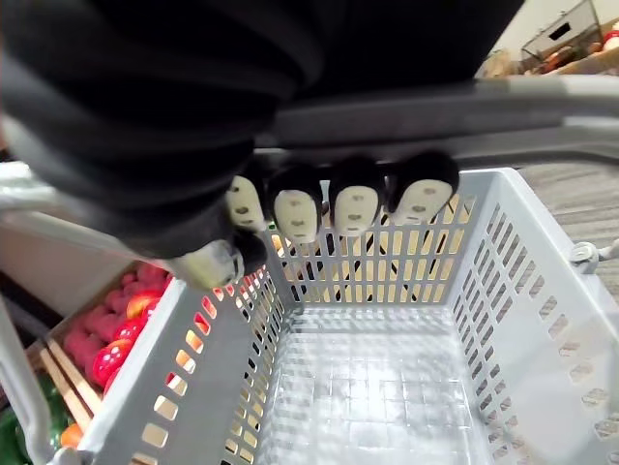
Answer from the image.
Operator: Compare the surface at x=489, y=441 with the surface at x=348, y=105: which one is closer to the camera?
Robot: Looks like the surface at x=348, y=105.
Operator: What is the distance between the camera and the surface at x=506, y=303?
Robot: I'd estimate 0.234 m.
Operator: How far does the camera sit from the surface at x=40, y=439?
Robot: Estimated at 0.124 m.
Operator: distance from camera to the surface at x=510, y=194?
Robot: I'd estimate 0.228 m.
